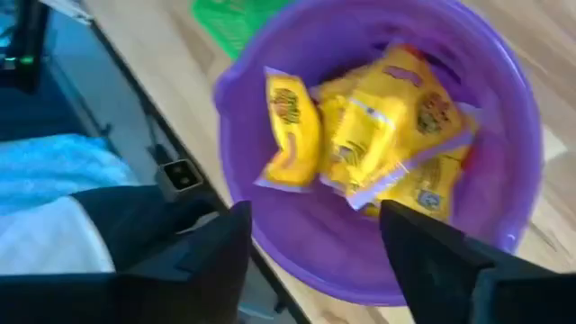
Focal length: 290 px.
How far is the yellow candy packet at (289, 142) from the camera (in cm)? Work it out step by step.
Actual size ≈ 7.4 cm
Edge pixels: (285, 190), (295, 77)
Size in the image = √((295 - 285)² + (190 - 77)²) = 113 px
Depth = focal length · actual size / size in the image = 290 · 7.4 / 113 = 19.0 cm
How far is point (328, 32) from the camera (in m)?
0.158
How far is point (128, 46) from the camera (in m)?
0.439
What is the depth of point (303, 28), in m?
0.155
